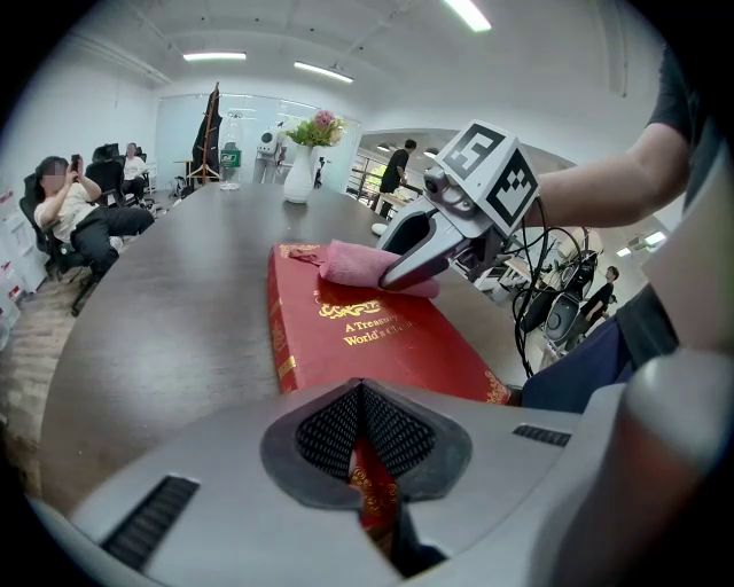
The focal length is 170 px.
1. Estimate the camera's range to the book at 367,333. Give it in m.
I'd say 0.149 meters.
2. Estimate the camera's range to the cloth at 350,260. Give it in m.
I'd say 0.171 meters.
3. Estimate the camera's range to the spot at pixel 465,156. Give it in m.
I'd say 0.118 meters.
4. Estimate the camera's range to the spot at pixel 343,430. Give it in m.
I'd say 0.084 meters.
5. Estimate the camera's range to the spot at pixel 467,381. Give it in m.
I'd say 0.128 meters.
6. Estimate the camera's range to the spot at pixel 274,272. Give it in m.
I'd say 0.175 meters.
